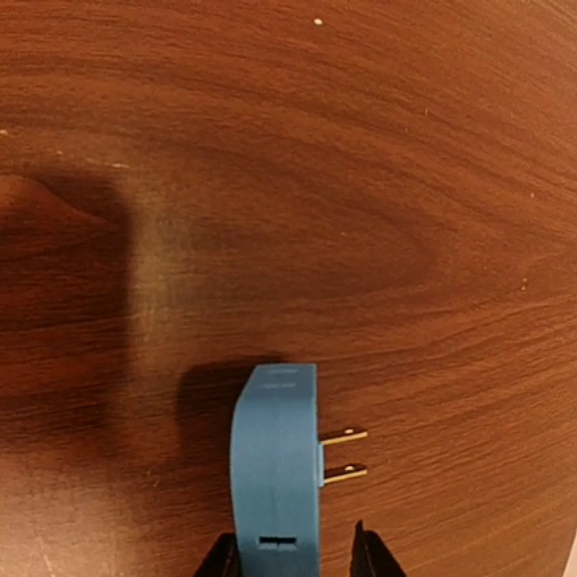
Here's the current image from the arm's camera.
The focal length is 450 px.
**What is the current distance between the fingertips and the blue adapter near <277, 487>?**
0.9 inches

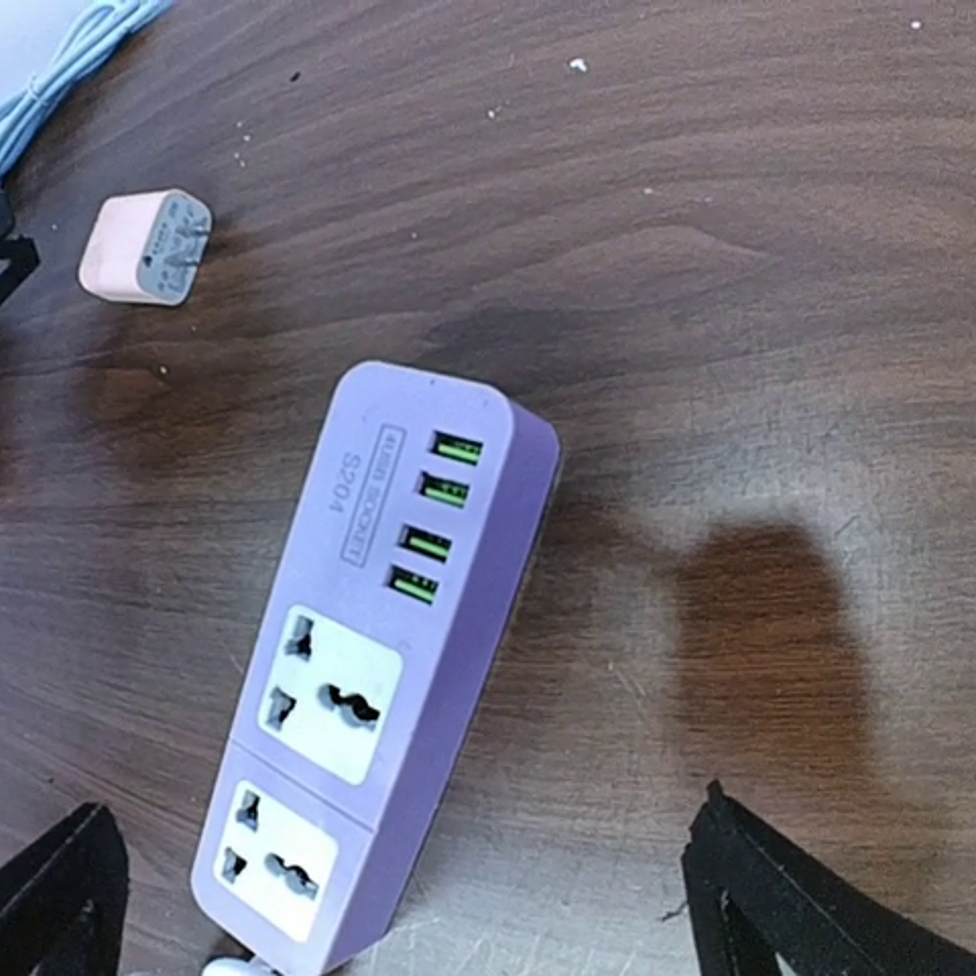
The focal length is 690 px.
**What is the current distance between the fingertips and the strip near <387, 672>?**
2.3 inches

